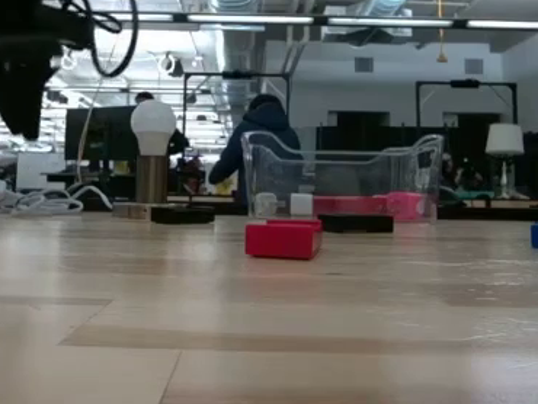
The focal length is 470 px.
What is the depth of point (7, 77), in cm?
41.3
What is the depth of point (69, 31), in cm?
47.9
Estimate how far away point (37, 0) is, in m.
0.459
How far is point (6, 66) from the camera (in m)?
0.388
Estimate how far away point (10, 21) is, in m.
0.444
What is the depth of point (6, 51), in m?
0.387
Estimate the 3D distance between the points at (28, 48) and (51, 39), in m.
0.021
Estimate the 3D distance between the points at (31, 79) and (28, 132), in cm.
5.2
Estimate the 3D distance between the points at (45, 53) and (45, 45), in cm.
0.6
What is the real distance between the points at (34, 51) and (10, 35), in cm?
2.1
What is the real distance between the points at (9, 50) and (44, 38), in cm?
3.0
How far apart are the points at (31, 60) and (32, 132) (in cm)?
8.8
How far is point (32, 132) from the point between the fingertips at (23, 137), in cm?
4.0
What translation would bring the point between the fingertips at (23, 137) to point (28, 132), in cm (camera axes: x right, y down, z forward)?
2.0, -0.4, -3.5
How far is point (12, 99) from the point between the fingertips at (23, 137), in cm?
6.7
